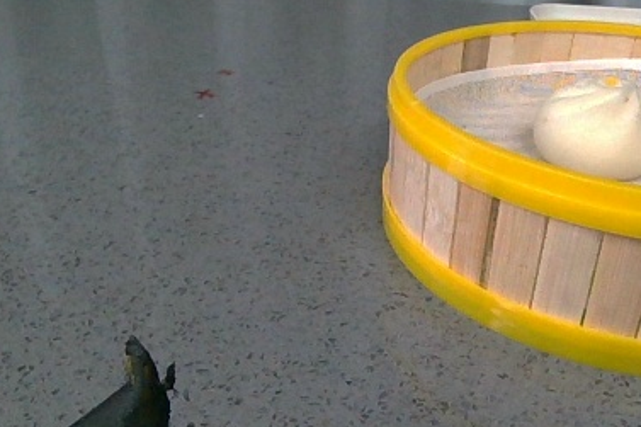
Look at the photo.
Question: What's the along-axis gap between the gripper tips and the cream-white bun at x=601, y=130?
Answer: Roughly 0.189 meters ahead of the tips.

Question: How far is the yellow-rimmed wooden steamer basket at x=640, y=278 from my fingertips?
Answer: Something like 0.127 meters.

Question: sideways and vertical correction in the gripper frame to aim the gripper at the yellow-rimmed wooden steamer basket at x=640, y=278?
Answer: Move 0.069 meters right and 0.044 meters down.

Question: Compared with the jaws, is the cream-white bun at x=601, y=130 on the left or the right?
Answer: Confirmed: right.

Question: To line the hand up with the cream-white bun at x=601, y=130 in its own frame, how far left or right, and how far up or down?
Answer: Move the gripper 0.080 meters right and 0.029 meters down.

